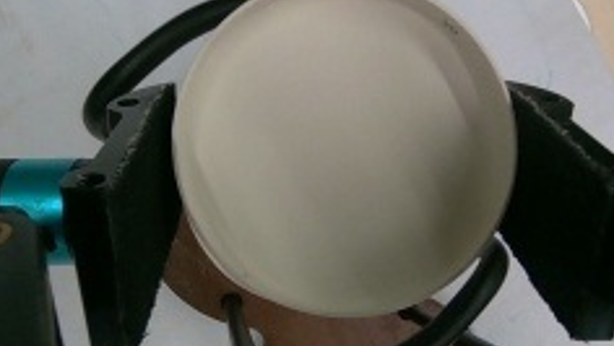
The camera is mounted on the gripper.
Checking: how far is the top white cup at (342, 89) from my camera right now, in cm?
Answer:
9.8 centimeters
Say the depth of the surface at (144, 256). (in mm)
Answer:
88 millimeters
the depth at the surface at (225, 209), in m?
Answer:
0.095 meters
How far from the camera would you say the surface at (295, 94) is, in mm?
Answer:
97 millimeters
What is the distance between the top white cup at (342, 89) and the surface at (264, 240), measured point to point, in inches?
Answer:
1.1 inches
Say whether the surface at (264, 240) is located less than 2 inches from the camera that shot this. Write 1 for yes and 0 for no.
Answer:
0
